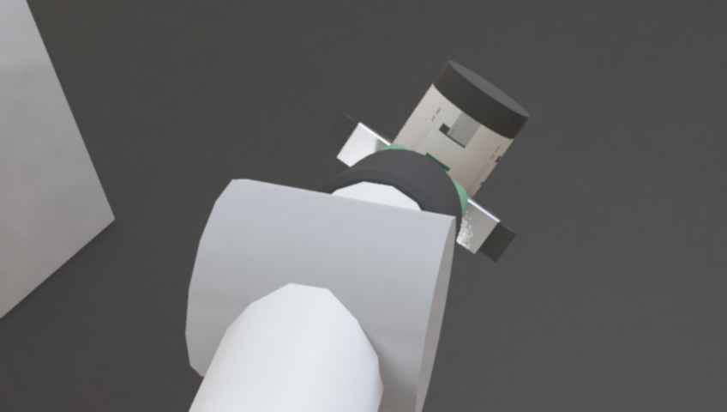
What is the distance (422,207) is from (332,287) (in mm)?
100

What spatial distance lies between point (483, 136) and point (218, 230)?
0.828ft

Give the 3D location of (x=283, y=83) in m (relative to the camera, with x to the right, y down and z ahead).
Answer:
(-0.152, -0.231, 1.833)

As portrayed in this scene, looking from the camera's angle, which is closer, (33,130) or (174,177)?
(33,130)

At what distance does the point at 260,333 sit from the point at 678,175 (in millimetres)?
1526

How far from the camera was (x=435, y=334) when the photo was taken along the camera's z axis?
0.32 m

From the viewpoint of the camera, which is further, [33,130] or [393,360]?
[33,130]

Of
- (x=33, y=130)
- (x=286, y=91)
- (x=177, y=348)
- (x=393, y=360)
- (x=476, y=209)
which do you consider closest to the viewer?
(x=393, y=360)

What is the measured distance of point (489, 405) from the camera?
4.724 ft

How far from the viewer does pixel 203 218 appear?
5.428ft

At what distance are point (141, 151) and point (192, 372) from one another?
46.0 cm

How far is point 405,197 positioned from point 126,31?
166.7 centimetres

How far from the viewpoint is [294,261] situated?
28.5 centimetres

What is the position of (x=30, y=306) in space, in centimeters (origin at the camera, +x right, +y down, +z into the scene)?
(-53.7, 16.2, 156.1)

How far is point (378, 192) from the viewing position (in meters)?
0.36

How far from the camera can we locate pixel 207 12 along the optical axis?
76.92 inches

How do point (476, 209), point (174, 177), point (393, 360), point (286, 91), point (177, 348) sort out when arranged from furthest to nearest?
point (286, 91)
point (174, 177)
point (177, 348)
point (476, 209)
point (393, 360)

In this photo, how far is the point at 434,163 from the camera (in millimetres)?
429

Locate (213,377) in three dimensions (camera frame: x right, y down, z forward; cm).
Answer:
(-4.1, 4.7, 26.7)

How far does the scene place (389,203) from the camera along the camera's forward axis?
1.155ft

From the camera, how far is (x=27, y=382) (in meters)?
1.48

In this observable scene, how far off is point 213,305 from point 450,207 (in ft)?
0.48

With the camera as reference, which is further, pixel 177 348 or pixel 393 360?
pixel 177 348
